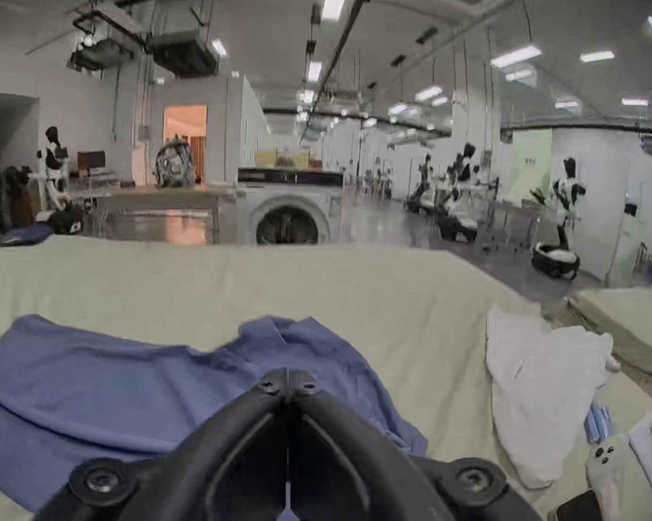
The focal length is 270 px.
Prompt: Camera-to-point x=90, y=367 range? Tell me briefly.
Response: About 0.26 m.

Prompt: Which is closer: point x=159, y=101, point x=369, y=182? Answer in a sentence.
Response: Point x=159, y=101 is in front.

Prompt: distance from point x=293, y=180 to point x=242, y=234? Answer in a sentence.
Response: It's about 0.40 m.

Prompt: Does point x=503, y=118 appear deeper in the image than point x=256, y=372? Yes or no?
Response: yes

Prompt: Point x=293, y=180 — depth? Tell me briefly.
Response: About 1.34 m from the camera.

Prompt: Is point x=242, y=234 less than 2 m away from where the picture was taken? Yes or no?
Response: yes

